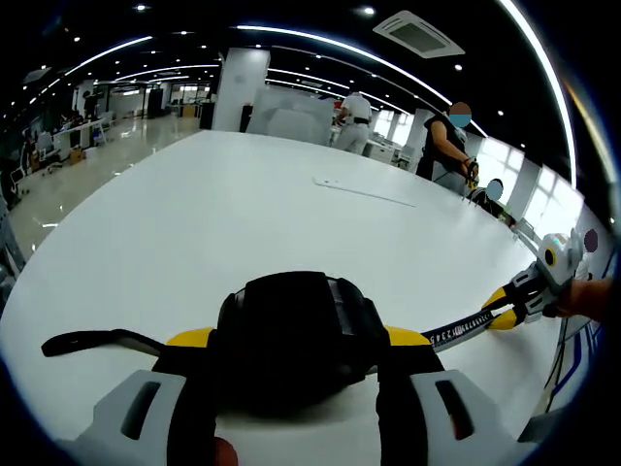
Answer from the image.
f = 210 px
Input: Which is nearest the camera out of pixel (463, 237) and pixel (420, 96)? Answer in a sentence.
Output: The nearer one is pixel (463, 237).
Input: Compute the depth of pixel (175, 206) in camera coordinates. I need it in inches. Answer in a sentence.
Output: I'd estimate 9.9 in.
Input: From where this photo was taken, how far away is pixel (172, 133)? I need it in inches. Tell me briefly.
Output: Around 128.1 in.
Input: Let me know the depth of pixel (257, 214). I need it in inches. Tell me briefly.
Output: Depth: 11.3 in.
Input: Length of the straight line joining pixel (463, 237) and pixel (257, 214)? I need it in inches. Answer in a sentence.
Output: I'd say 21.0 in.
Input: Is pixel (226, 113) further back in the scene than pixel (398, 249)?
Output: Yes.
